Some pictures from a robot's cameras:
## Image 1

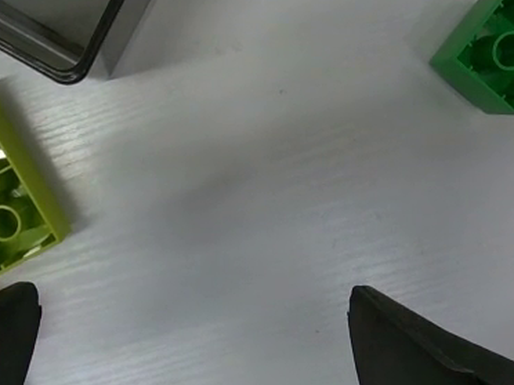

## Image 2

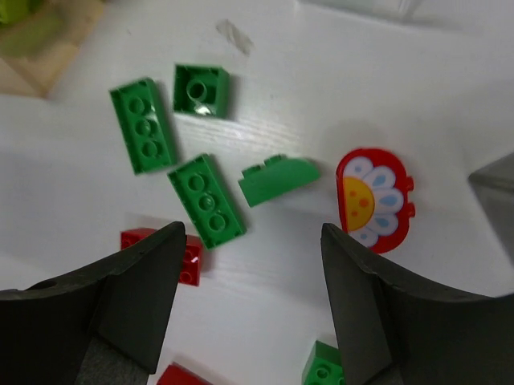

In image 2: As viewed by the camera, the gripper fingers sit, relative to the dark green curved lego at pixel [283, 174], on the left.
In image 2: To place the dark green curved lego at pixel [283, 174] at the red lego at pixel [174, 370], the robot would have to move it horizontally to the left in the image.
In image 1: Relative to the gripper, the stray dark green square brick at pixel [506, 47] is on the right.
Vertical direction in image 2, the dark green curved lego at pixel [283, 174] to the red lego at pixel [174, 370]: down.
